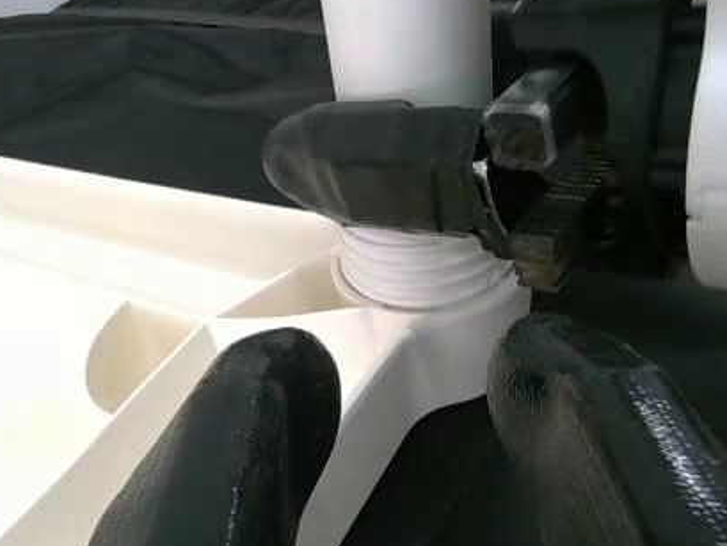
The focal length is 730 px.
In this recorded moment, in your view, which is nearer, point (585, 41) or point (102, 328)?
point (585, 41)

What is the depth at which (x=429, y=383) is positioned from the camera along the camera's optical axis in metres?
0.20

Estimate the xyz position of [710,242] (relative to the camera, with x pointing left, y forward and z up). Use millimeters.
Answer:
(-56, 121, 5)

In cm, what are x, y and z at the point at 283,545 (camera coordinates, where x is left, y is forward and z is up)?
(0.7, 6.7, -2.5)

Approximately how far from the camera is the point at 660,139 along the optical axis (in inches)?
4.72

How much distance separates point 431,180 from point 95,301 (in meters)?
0.13

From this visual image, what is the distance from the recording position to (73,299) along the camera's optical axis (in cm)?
22.3

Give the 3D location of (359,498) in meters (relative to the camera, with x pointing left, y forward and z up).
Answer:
(0.001, 0.187, -0.058)

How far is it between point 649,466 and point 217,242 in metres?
0.19

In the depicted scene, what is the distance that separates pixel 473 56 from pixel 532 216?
0.05 meters

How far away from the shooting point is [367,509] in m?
0.20

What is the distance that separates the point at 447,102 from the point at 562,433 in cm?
10.0

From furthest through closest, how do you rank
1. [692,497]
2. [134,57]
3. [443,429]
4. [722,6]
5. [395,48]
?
[134,57]
[443,429]
[395,48]
[722,6]
[692,497]

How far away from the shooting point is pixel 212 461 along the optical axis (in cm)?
6.4

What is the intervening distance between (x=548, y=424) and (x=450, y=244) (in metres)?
0.10

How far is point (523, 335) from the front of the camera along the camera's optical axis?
0.09 metres

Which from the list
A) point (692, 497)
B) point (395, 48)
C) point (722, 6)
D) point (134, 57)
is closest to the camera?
point (692, 497)

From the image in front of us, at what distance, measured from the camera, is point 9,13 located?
1.982ft

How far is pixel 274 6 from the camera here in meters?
0.52

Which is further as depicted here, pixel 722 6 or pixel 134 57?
pixel 134 57

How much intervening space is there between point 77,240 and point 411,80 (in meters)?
0.16

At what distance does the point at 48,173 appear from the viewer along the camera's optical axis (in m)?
0.26

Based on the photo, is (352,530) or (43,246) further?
(43,246)
